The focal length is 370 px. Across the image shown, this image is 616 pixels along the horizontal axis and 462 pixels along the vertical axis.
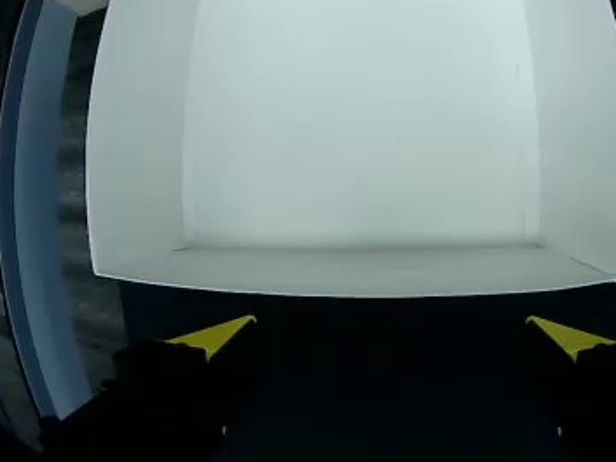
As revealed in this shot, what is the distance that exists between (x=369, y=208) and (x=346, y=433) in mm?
260

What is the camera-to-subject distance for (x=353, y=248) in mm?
349

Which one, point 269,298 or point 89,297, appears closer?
point 269,298

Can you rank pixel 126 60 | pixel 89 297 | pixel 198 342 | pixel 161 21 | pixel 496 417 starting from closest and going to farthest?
pixel 198 342 → pixel 126 60 → pixel 161 21 → pixel 496 417 → pixel 89 297

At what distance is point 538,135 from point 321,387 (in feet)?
1.13

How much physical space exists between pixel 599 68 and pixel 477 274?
0.564ft

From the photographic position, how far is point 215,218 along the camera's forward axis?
37.8 cm

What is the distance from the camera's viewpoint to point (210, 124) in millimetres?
368

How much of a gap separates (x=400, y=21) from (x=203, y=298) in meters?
0.36

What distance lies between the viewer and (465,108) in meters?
0.31

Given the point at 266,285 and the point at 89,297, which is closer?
the point at 266,285

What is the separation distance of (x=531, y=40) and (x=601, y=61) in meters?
0.13

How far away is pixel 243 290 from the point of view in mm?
227

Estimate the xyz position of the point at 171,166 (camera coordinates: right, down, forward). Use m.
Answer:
(-0.143, -0.061, 0.361)

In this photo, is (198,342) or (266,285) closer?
(198,342)

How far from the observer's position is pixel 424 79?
314 millimetres

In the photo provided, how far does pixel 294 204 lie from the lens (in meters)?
0.36

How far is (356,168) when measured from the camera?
33.9 centimetres

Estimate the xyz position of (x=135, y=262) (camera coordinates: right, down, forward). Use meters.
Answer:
(-0.152, 0.030, 0.296)

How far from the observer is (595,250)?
0.20m

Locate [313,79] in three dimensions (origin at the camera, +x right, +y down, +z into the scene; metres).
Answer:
(0.001, -0.146, 0.338)

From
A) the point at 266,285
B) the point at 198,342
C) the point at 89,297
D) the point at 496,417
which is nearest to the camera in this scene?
the point at 198,342

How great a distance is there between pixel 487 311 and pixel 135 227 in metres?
0.34
